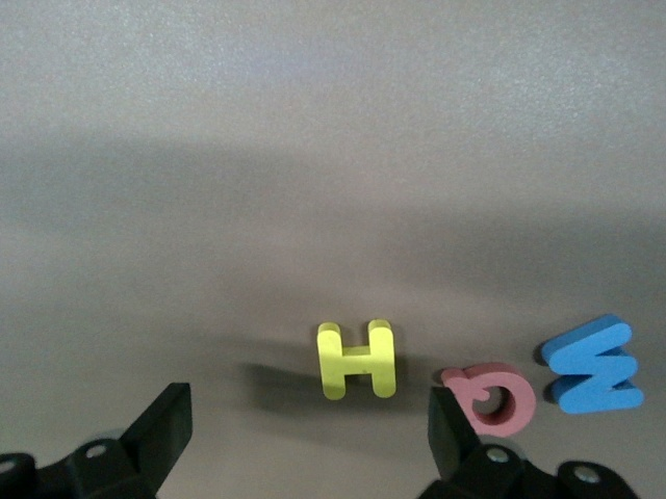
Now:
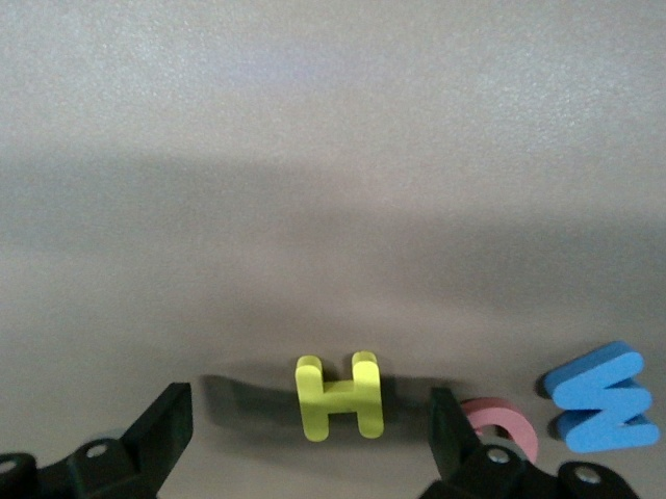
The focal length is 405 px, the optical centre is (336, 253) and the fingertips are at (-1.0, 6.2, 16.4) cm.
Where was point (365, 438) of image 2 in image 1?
[379, 397]
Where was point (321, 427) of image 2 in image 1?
[338, 387]
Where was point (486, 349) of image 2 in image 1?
[490, 320]
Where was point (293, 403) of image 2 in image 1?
[314, 365]
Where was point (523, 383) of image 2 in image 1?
[523, 350]
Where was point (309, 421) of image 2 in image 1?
[328, 382]
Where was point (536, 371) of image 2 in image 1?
[535, 340]
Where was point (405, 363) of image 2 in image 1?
[416, 330]
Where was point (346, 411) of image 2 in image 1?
[361, 372]
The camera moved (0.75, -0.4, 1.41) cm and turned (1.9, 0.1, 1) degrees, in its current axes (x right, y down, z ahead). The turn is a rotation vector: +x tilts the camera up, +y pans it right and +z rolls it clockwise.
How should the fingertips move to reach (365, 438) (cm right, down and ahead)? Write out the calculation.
Same point in image 1: (379, 397)
Lens distortion: small
Without the rotation = (379, 397) rotated by (-1.9, -0.1, -1) degrees = (381, 412)
Disparity in y = 412 - 438 = -26 px
Pixels from centre = 412 - 253 = 159 px
Depth = (focal length × move down - pixels from centre × move ahead) / disparity = (405 × (-0.4) - 159 × 1.41) / (-26) = (-162 - 224.19) / (-26) = -386.19 / (-26) = 14.9 cm
Right of the camera = (x - centre x) × depth / focal length = (365 - 336) × 14.9 / 405 = 1.1 cm
Down from the camera = (y - centre y) × depth / focal length = (438 - 253) × 14.9 / 405 = 6.8 cm
Offset = (right, down, depth) - fingertips = (1.1, 6.8, 14.9) - (-1.0, 6.2, 16.4) = (2.1, 0.6, -1.5) cm
Would the fingertips close on that exact spot? maybe
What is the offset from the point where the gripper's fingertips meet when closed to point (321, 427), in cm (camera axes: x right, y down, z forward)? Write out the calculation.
Same point in image 1: (338, 387)
Lens distortion: small
Without the rotation = (338, 387) rotated by (-1.9, -0.1, -1) degrees = (340, 402)
Disparity in y = 402 - 427 = -25 px
Pixels from centre = 402 - 253 = 149 px
Depth = (focal length × move down - pixels from centre × move ahead) / disparity = (405 × (-0.4) - 149 × 1.41) / (-25) = (-162 - 210.09) / (-25) = -372.09 / (-25) = 14.9 cm
Right of the camera = (x - centre x) × depth / focal length = (321 - 336) × 14.9 / 405 = -0.6 cm
Down from the camera = (y - centre y) × depth / focal length = (427 - 253) × 14.9 / 405 = 6.4 cm
Offset = (right, down, depth) - fingertips = (-0.6, 6.4, 14.9) - (-1.0, 6.2, 16.4) = (0.4, 0.2, -1.5) cm
Would the fingertips close on that exact spot? yes
